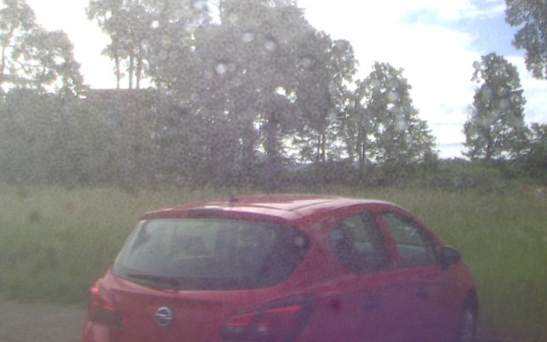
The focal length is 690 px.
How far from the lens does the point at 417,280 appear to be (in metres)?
4.74

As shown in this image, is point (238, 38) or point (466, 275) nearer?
point (466, 275)

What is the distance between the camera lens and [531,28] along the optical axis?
150 feet

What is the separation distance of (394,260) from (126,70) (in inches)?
2128

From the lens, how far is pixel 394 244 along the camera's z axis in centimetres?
465

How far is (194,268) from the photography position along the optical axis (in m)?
3.98

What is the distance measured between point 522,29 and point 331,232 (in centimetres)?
4517

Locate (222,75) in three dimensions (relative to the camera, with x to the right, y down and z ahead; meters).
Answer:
(-4.45, -7.96, 59.45)

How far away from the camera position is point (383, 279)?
14.1 feet

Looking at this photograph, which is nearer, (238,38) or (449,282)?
(449,282)

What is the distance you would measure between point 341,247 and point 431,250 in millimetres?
1442

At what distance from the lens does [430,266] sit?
525 cm

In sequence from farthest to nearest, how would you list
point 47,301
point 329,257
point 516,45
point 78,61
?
1. point 78,61
2. point 516,45
3. point 47,301
4. point 329,257

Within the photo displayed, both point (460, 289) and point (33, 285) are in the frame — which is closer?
point (460, 289)

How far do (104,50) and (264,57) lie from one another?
13.4 metres

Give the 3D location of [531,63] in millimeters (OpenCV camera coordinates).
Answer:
(16928, -6805, 45037)

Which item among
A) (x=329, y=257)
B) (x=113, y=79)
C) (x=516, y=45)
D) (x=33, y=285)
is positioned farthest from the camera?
(x=113, y=79)

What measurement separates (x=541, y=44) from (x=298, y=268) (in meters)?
46.7

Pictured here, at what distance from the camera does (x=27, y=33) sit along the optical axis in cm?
7491

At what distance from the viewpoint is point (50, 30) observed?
7761 cm

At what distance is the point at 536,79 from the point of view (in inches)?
1776

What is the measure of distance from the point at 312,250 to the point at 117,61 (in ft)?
178

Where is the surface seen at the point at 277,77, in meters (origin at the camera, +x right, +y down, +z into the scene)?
(0.34, -7.86, 60.30)
